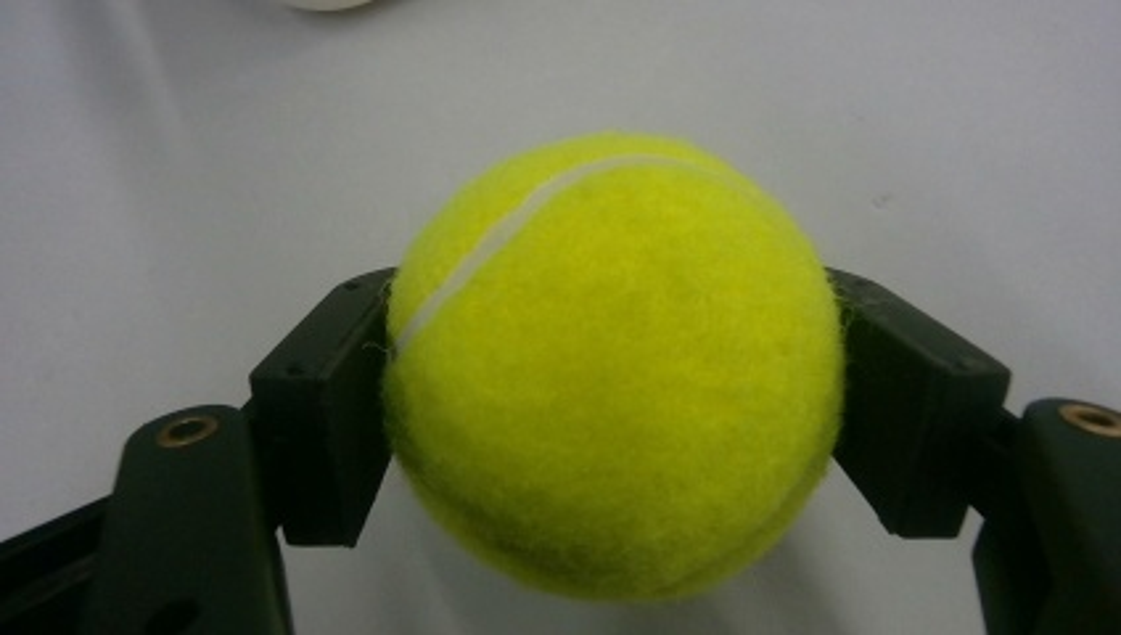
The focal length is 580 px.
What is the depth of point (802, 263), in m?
0.08
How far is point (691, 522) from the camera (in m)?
0.07
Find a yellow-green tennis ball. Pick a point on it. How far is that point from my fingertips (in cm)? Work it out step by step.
Where the fingertips would meet: pixel (605, 350), depth ≈ 11.2 cm
Yellow-green tennis ball: pixel (612, 371), depth ≈ 7.0 cm
Forward = object depth − fingertip depth = 7.0 − 11.2 = -4.2 cm
Right of the fingertips ≈ -0.2 cm
Down from the fingertips ≈ 0.0 cm
Total distance = √(forward² + right² + down²) = √((-4.2)² + (-0.2)² + 0.0²) = 4.2 cm
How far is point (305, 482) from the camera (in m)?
0.07
